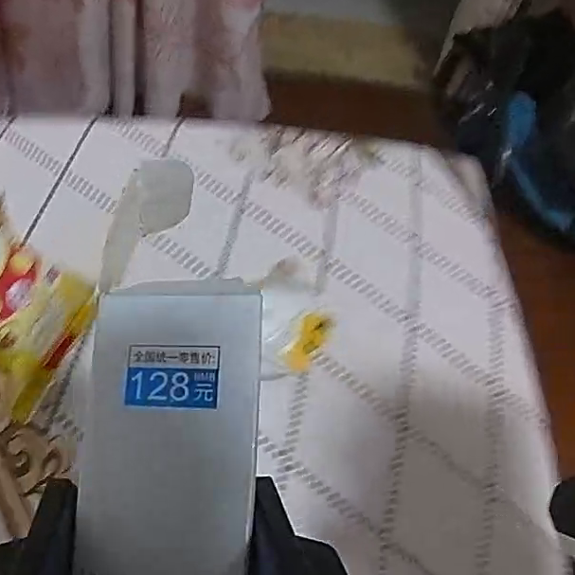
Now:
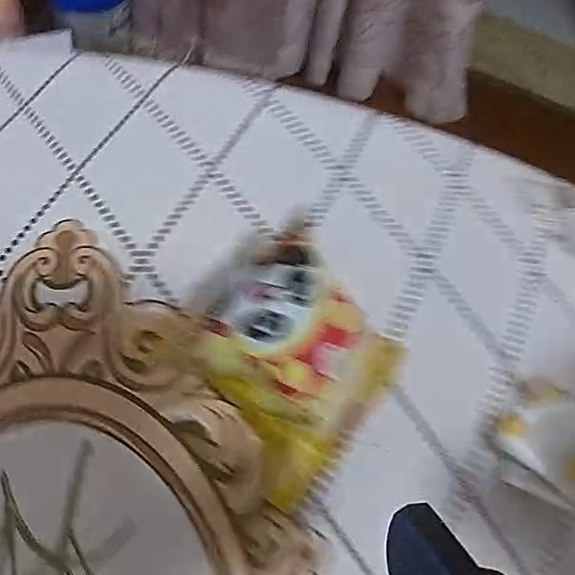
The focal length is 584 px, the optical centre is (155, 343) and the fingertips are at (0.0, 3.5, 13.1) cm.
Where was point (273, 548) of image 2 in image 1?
[26, 456]
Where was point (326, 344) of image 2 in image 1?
[14, 282]
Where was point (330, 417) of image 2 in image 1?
[26, 335]
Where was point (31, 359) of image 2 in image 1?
out of view
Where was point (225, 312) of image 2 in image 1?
out of view
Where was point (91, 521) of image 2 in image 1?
out of view
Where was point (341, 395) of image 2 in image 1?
[34, 318]
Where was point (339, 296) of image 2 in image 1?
[16, 244]
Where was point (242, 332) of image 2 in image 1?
out of view
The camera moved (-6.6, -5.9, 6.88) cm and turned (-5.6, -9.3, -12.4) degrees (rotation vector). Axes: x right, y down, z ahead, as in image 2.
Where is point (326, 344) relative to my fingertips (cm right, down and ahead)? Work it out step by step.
In image 1: (14, 282)
Lens distortion: small
With the camera's turn undone = (14, 282) rotated by (5.6, 9.3, 12.4) degrees = (131, 207)
Shift in x = 131 − 326 = -195 px
Pixels from centre = 131 − 155 = -24 px
Depth = (focal length × move right − pixels from centre × move ahead) ÷ shift = (584 × (-6.6) − (-24) × 6.88) ÷ (-195) = (-3854.4 − (-165.12)) ÷ (-195) = -3689.28 ÷ (-195) = 18.9 cm
Right of the camera ≈ 5.7 cm
Down from the camera ≈ 0.0 cm
From the fingertips = (right, down, depth) − fingertips = (5.7, 0.0, 18.9) − (0.0, 3.5, 13.1) = (5.7, -3.5, 5.8) cm
Between the fingers? no
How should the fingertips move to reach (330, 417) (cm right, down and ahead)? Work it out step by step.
In image 1: (26, 335)
Lens distortion: small
With the camera's turn undone = (26, 335) rotated by (5.6, 9.3, 12.4) degrees = (132, 262)
Shift in x = 132 − 330 = -198 px
Pixels from centre = 132 − 155 = -23 px
Depth = (focal length × move right − pixels from centre × move ahead) ÷ shift = (584 × (-6.6) − (-23) × 6.88) ÷ (-198) = (-3854.4 − (-158.24)) ÷ (-198) = -3696.16 ÷ (-198) = 18.7 cm
Right of the camera ≈ 5.8 cm
Down from the camera ≈ 2.4 cm
From the fingertips = (right, down, depth) − fingertips = (5.8, 2.4, 18.7) − (0.0, 3.5, 13.1) = (5.8, -1.1, 5.6) cm
Between the fingers? no
